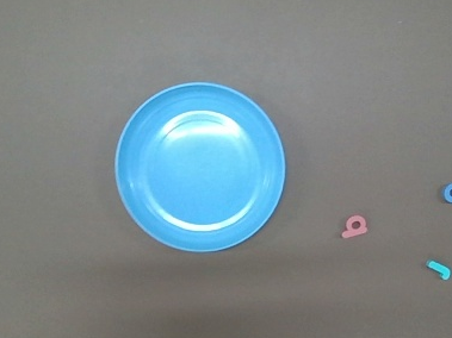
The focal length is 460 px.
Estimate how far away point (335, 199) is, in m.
0.576
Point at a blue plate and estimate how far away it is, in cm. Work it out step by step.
Location: (200, 155)
Opposite edges: (200, 82), (200, 251)
Apparent size = 251 - 82 = 169 px
Physical size ≈ 19.7 cm
Distance from the camera = focal length × physical size / apparent size = 460 × 19.7 / 169 = 53.6 cm
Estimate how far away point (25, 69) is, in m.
0.536
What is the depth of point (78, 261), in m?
0.571
